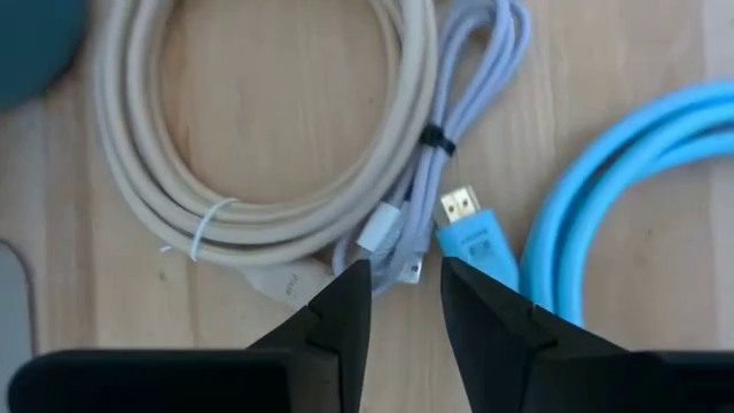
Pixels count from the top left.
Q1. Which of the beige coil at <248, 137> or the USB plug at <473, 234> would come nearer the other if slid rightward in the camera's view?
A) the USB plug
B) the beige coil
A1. B

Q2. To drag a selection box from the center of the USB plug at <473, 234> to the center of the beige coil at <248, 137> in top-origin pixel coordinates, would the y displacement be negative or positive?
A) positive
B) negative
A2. B

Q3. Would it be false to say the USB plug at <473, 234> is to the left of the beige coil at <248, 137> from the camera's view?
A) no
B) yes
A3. B

